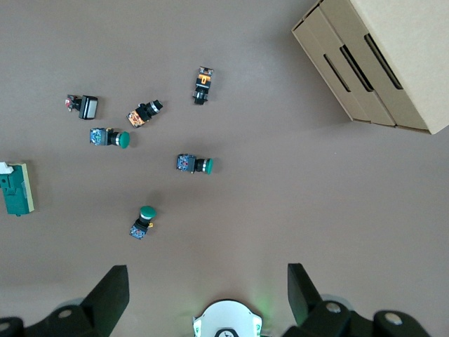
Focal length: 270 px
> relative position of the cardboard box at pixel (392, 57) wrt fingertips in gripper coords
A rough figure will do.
Right by 9 inches / up by 7 inches / forward by 8 inches
